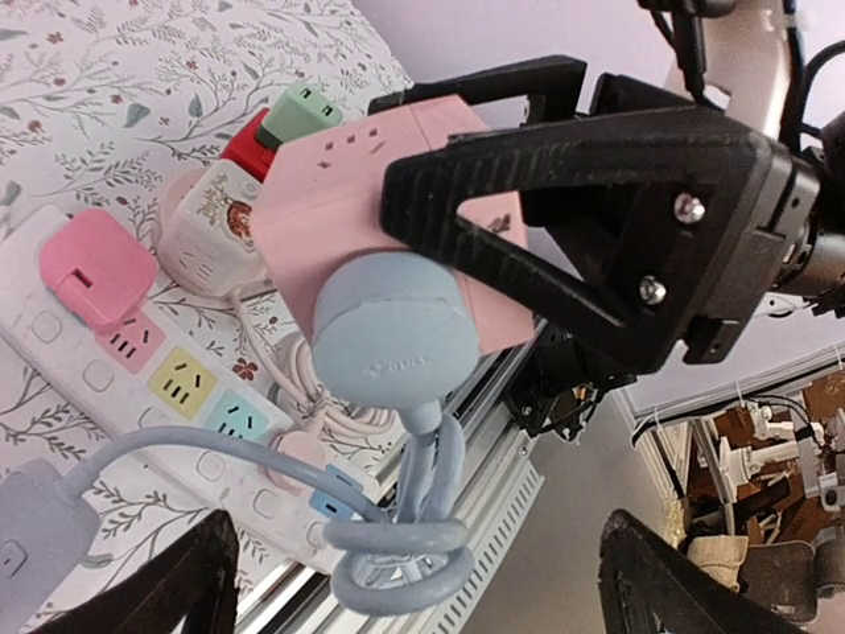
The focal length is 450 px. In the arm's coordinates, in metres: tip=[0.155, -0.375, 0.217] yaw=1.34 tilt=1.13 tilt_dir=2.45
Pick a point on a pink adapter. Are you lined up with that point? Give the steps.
Pink adapter: pixel (314, 211)
Spot straight below the gripper: (416, 543)
Error right in the picture ≈ -0.043 m
Error up in the picture ≈ 0.063 m
Picture right, in the arm's axes = (cos(yaw), sin(yaw)) = (cos(1.34), sin(1.34)) = (0.229, 0.973)
Picture up, in the arm's axes = (-sin(yaw), cos(yaw)) = (-0.973, 0.229)
Move = error right × picture right + error up × picture up = -0.043 × (0.229, 0.973) + 0.063 × (-0.973, 0.229) = (-0.071, -0.027) m
Goal = tip + move = (0.155, -0.375) + (-0.071, -0.027) = (0.084, -0.402) m
Distance to move = √((-0.071)² + (-0.027)²) = 0.076 m
Lined up (within 0.02 m)? 0.076 ≥ 0.02, so no
